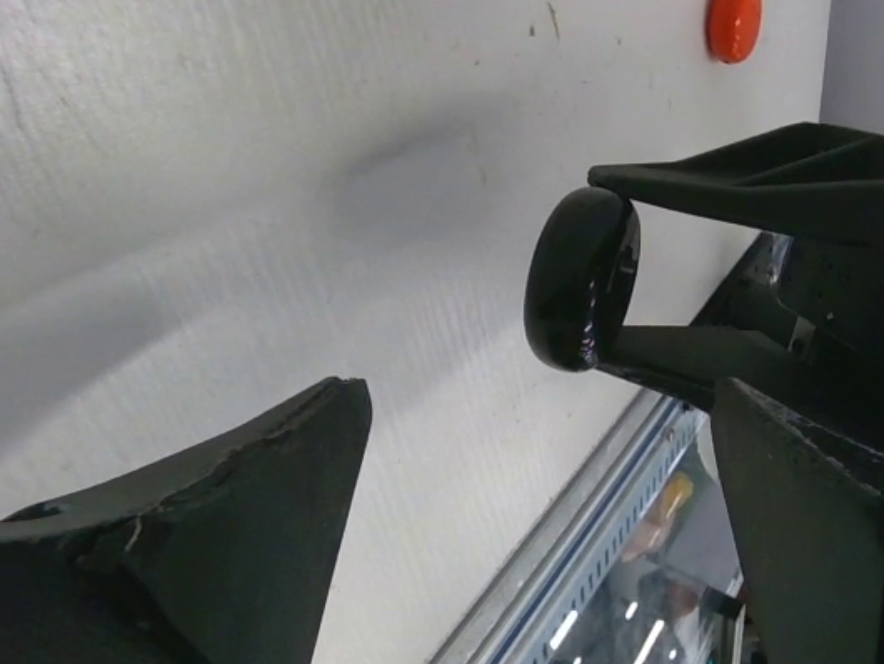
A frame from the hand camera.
Question: how much to nudge the hand left or right for the black earbud at <584, 269>
Answer: right by 11 mm

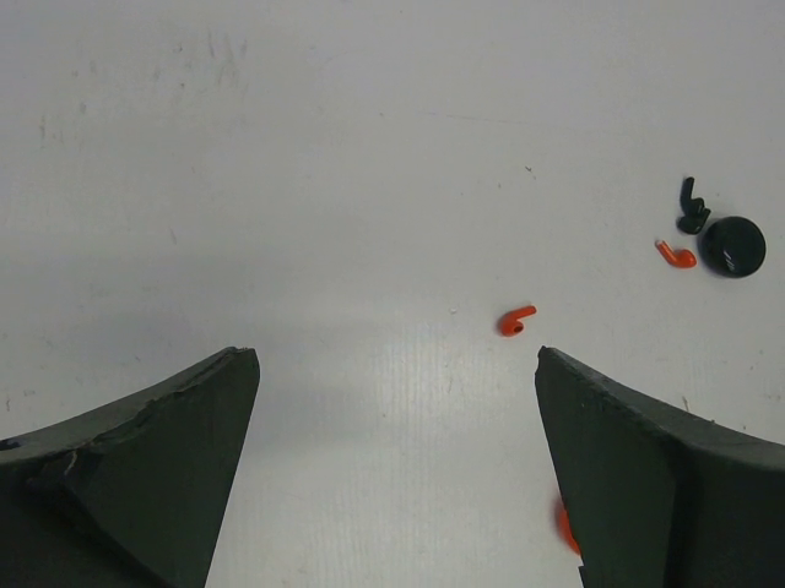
Question: how much to nudge the hand left or right for the red earbud at <680, 257>
Answer: right by 219 mm

